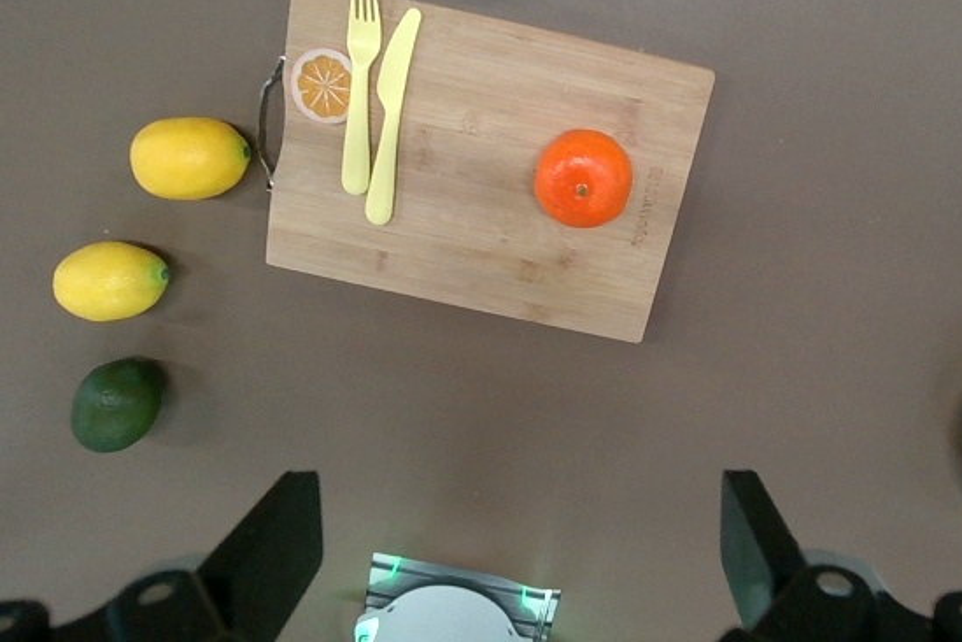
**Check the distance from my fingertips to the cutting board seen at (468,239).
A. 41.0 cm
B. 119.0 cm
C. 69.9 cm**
A. 41.0 cm

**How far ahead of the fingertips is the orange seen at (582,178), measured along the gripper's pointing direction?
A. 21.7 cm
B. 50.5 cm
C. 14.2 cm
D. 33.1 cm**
D. 33.1 cm

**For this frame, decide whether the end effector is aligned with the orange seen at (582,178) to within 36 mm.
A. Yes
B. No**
B. No

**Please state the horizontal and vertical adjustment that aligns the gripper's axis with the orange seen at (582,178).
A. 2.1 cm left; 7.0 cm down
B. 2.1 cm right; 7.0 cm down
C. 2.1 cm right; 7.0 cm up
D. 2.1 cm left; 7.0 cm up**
C. 2.1 cm right; 7.0 cm up

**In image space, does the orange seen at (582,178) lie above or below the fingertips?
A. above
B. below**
A. above

